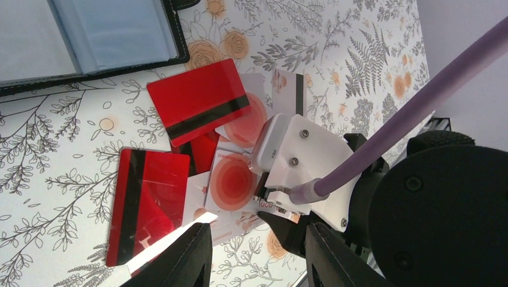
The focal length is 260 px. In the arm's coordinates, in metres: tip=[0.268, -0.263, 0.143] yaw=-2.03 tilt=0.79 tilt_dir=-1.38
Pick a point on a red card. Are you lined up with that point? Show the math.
Red card: pixel (200, 100)
Going straight down, the gripper lands at: (151, 189)
Offset right in the image ≈ 0.042 m
Offset up in the image ≈ 0.073 m
Image right, in the arm's axes = (cos(yaw), sin(yaw)) = (cos(-2.03), sin(-2.03)) = (-0.443, -0.896)
Image up, in the arm's axes = (-sin(yaw), cos(yaw)) = (0.896, -0.443)
Move = offset right × image right + offset up × image up = 0.042 × (-0.443, -0.896) + 0.073 × (0.896, -0.443) = (0.047, -0.070) m
Target = tip + move = (0.268, -0.263) + (0.047, -0.070) = (0.315, -0.333) m
Length of the move = √(0.047² + (-0.070)²) = 0.084 m
Lined up (within 0.02 m)? 0.084 ≥ 0.02, so no
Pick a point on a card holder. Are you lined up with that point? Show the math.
Card holder: pixel (21, 86)
Going straight down, the gripper lands at: (151, 189)
Offset right in the image ≈ -0.075 m
Offset up in the image ≈ 0.069 m
Image right, in the arm's axes = (cos(yaw), sin(yaw)) = (cos(-2.03), sin(-2.03)) = (-0.443, -0.896)
Image up, in the arm's axes = (-sin(yaw), cos(yaw)) = (0.896, -0.443)
Move = offset right × image right + offset up × image up = -0.075 × (-0.443, -0.896) + 0.069 × (0.896, -0.443) = (0.095, 0.037) m
Target = tip + move = (0.268, -0.263) + (0.095, 0.037) = (0.363, -0.226) m
Length of the move = √(0.095² + 0.037²) = 0.102 m
Lined up (within 0.02 m)? 0.102 ≥ 0.02, so no
